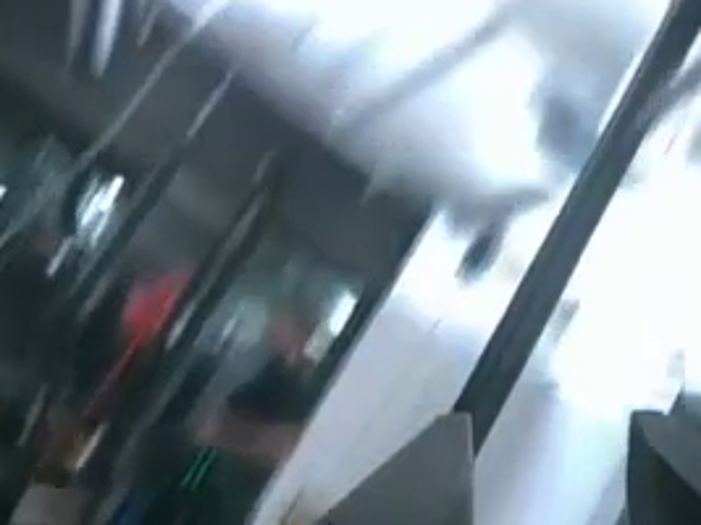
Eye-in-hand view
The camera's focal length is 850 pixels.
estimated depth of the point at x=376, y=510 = 0.076 m
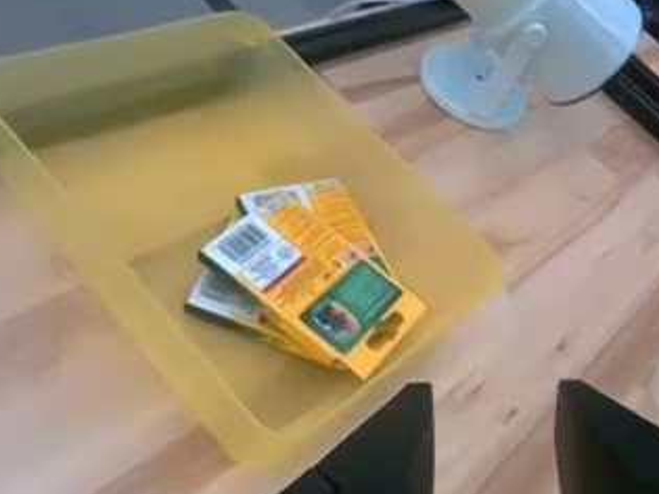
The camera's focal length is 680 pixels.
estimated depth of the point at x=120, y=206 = 0.434 m
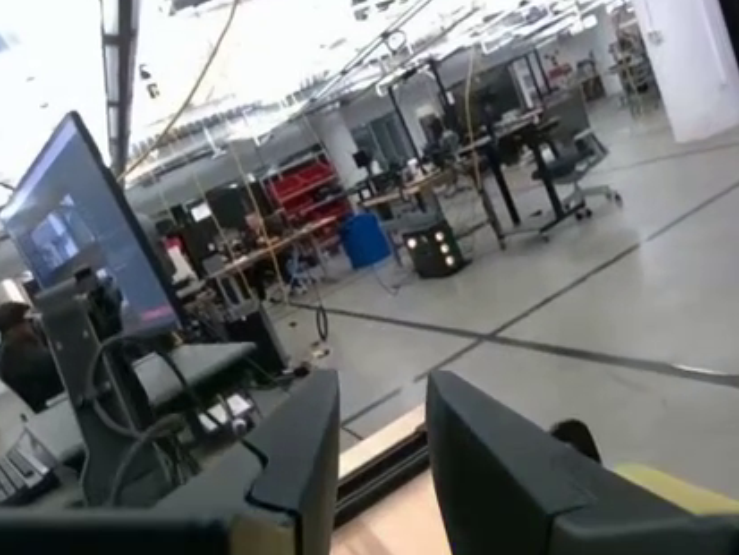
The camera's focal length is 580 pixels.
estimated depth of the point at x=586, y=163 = 5.748 m
